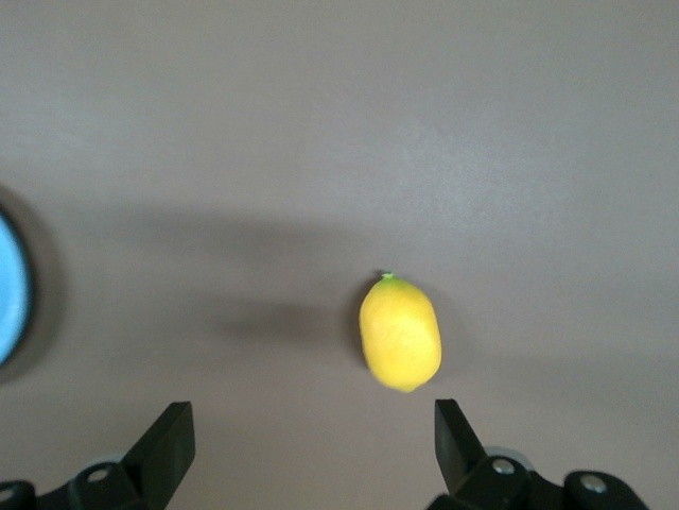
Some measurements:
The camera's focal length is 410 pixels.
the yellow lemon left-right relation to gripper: right
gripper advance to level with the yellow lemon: 12 cm
